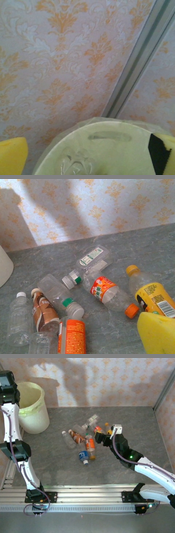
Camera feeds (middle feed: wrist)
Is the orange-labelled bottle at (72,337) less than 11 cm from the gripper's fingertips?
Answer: Nope
